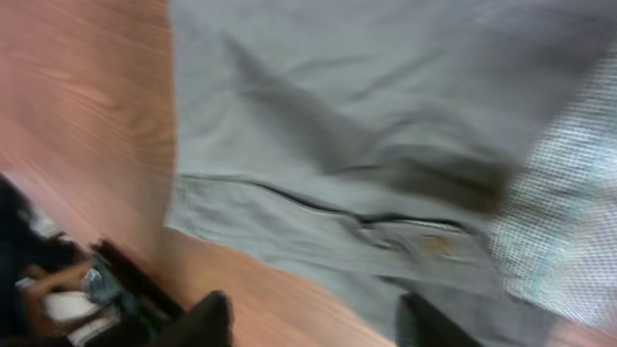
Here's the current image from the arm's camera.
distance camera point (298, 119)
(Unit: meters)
About 0.234 m
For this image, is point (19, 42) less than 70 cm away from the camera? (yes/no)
Yes
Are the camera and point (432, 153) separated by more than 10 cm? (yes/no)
Yes
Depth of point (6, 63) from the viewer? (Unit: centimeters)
About 51.5 cm
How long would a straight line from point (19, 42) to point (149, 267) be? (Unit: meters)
About 0.345 m
